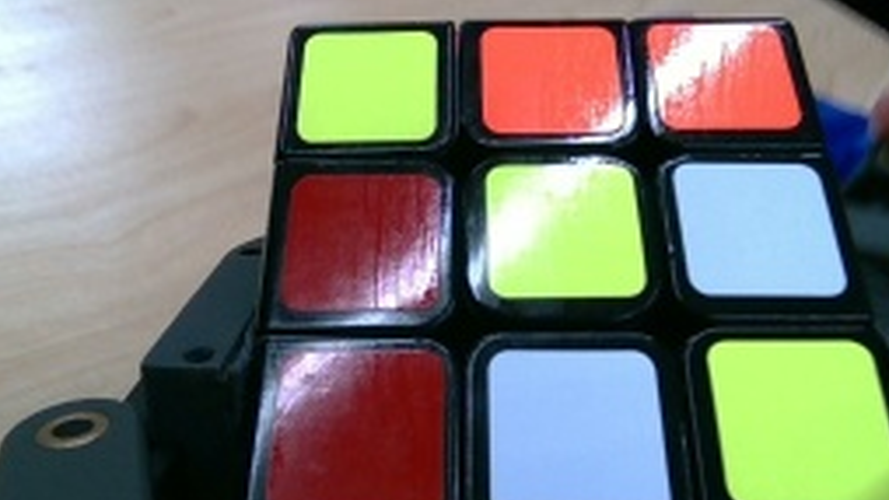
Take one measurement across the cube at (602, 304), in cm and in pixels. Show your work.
Physical size ≈ 6.0 cm
Edges: (260, 304), (869, 304)
Size in pixels = 869 − 260 = 609 px
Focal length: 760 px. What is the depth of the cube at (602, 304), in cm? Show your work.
Distance = focal length × physical size / size in pixels = 760 × 6.0 / 609 = 7.5 cm
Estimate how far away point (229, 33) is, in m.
0.31
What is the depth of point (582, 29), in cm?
8.9
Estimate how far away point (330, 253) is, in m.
0.08
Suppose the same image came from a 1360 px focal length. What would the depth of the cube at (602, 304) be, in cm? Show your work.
Distance = focal length × physical size / size in pixels = 1360 × 6.0 / 609 = 13.4 cm
